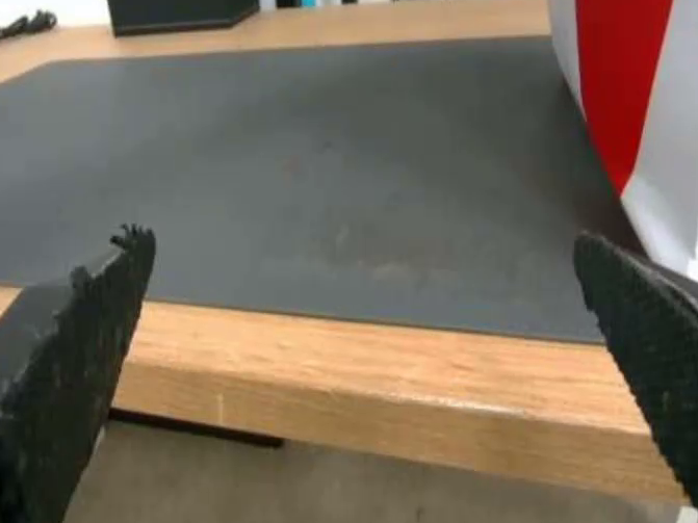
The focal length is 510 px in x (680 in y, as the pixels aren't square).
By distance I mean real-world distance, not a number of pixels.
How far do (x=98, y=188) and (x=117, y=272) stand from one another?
0.28m

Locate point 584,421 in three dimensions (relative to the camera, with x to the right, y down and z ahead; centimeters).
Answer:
(8.6, 4.4, 19.1)

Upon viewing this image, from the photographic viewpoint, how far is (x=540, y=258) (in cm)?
24.7

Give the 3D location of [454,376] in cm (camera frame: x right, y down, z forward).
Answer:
(4.1, 3.4, 20.6)

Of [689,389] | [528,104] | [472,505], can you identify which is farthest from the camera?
[472,505]

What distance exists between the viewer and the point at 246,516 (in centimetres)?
109.7

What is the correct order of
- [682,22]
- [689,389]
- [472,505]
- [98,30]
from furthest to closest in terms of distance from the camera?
[472,505]
[98,30]
[682,22]
[689,389]

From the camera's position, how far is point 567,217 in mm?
269

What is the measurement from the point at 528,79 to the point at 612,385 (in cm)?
27.4

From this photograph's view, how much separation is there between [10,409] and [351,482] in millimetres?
1123

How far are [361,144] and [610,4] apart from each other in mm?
178

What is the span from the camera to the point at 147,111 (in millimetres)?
458

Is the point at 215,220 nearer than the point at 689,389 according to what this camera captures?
No

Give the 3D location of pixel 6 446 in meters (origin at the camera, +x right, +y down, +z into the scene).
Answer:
(-0.048, 0.020, 0.069)

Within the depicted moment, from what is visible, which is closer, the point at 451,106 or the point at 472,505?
the point at 451,106

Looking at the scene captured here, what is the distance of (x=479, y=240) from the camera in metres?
0.26

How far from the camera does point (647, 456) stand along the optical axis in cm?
18.7

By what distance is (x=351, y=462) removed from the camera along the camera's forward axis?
1.17 metres

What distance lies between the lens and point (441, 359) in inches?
8.38

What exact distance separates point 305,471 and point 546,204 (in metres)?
0.98

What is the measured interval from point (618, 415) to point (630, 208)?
0.07 meters

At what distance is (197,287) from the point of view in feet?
0.84

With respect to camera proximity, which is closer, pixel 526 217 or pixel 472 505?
pixel 526 217
